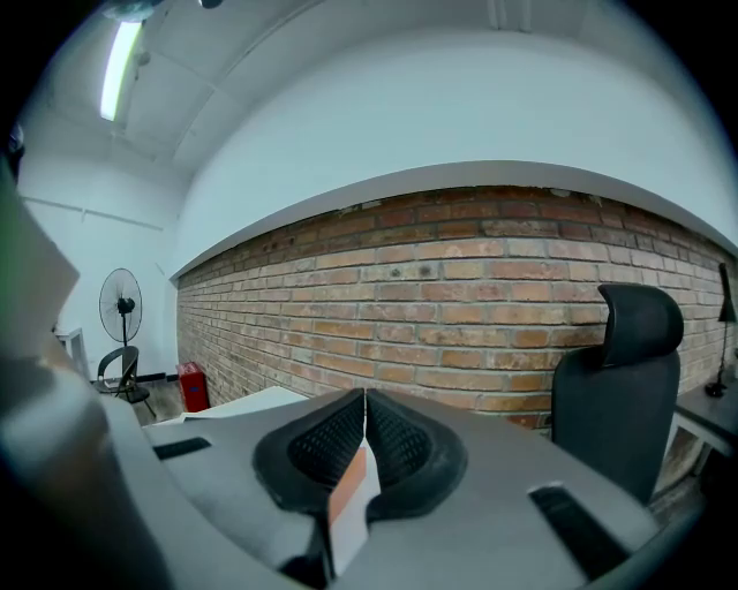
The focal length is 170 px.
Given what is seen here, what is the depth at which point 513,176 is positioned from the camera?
29.7 cm

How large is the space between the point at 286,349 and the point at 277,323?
0.386ft

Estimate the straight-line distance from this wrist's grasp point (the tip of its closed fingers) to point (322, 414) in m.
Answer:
0.036

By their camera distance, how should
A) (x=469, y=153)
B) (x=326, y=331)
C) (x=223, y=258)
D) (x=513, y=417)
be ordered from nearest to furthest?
(x=469, y=153)
(x=513, y=417)
(x=326, y=331)
(x=223, y=258)

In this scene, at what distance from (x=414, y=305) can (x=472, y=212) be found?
0.304 metres

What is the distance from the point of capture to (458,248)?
16.60 inches

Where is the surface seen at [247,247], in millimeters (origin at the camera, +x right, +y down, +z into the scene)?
(-668, -271, 818)

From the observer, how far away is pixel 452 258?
427 millimetres

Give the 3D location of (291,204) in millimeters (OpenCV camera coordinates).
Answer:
(-248, -292, 486)

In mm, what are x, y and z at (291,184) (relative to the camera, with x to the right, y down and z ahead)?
(-258, -368, 487)

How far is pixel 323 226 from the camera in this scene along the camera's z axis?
0.606 metres

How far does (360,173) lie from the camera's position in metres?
0.387

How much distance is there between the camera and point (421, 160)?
1.072 ft

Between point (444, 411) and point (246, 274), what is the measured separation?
3.315ft

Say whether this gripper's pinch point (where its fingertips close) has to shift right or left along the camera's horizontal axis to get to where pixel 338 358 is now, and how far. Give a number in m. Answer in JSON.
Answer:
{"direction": "left", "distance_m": 0.094}

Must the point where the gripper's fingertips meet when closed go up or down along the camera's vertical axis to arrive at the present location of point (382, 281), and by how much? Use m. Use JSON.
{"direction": "up", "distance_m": 0.097}

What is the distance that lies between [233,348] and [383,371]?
0.877 meters

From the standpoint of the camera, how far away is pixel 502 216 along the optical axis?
37.4 cm

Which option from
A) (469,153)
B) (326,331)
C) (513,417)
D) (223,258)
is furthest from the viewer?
(223,258)

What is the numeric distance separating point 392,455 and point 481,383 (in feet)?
1.378

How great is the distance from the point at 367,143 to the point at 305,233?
39.7 centimetres

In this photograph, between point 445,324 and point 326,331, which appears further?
point 326,331

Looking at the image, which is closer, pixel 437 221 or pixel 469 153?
pixel 469 153

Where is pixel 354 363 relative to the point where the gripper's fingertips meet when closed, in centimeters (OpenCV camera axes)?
(-4.0, 15.3, 40.9)

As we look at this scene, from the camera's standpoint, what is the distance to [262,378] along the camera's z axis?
2.269ft

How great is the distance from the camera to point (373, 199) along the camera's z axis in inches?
18.72
